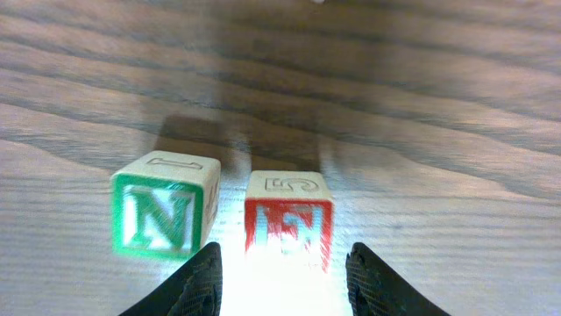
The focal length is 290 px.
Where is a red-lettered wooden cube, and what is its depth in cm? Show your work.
Pixel: (289, 200)
Endpoints: (245, 217), (331, 222)
Size in the image = sqrt((331 - 245)^2 + (222 - 217)^2) = 86 px
Physical size ≈ 2.9 cm
Distance = focal length * physical size / size in the image = 290 * 2.9 / 86 = 9.8 cm
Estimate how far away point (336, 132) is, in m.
0.119
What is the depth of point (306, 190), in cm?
10.2
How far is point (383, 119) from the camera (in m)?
0.119
